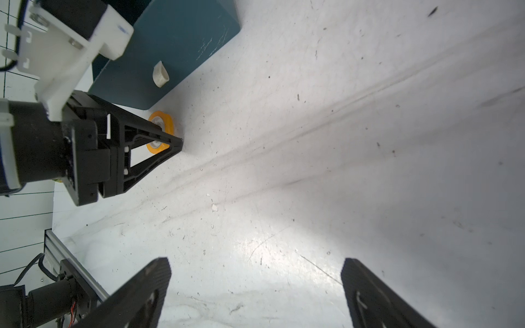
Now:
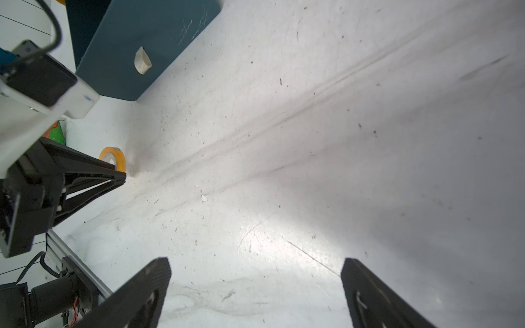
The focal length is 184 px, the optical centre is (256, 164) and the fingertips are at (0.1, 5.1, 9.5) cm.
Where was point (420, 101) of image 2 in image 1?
[439, 124]
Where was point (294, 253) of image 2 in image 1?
[308, 268]
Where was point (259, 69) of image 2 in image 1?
[277, 84]
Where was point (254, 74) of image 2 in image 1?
[272, 89]
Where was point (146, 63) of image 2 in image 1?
[164, 77]
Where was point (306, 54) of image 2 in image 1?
[325, 72]
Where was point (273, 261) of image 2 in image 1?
[285, 275]
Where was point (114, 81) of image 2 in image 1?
[131, 89]
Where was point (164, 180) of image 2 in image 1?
[174, 187]
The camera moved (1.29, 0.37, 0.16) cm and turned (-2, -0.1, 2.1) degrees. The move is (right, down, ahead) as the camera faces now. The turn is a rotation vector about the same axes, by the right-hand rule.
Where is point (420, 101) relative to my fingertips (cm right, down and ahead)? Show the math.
Same point in image 1: (439, 124)
Lens distortion: small
Corrected for the turn = (439, 124) rotated by (2, 0.1, -2.1) degrees = (440, 110)
Parallax in x = 440 - 420 = 20 px
Pixels from centre = 440 - 256 = 184 px
Depth = (focal length · move right - pixels from centre · move ahead) / parallax = (184 · 1.29 - 184 · 0.16) / 20 = (237.36 - 29.44) / 20 = 207.92 / 20 = 10.4 cm
Right of the camera ≈ 9.3 cm
Down from the camera ≈ -3.3 cm
From the fingertips = (right, down, depth) - fingertips = (9.3, -3.3, 10.4) - (0.1, 5.1, 9.5) = (9.2, -8.4, 0.9) cm
Between the fingers? no
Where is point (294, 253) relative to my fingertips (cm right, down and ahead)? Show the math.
Same point in image 1: (308, 268)
Lens distortion: small
Corrected for the turn = (308, 268) rotated by (2, 0.1, -2.1) degrees = (311, 258)
Parallax in x = 311 - 294 = 17 px
Pixels from centre = 311 - 256 = 55 px
Depth = (focal length · move right - pixels from centre · move ahead) / parallax = (184 · 1.29 - 55 · 0.16) / 17 = (237.36 - 8.8) / 17 = 228.56 / 17 = 13.4 cm
Right of the camera ≈ 2.8 cm
Down from the camera ≈ 6.1 cm
From the fingertips = (right, down, depth) - fingertips = (2.8, 6.1, 13.4) - (0.1, 5.1, 9.5) = (2.7, 1.0, 3.9) cm
Between the fingers? no
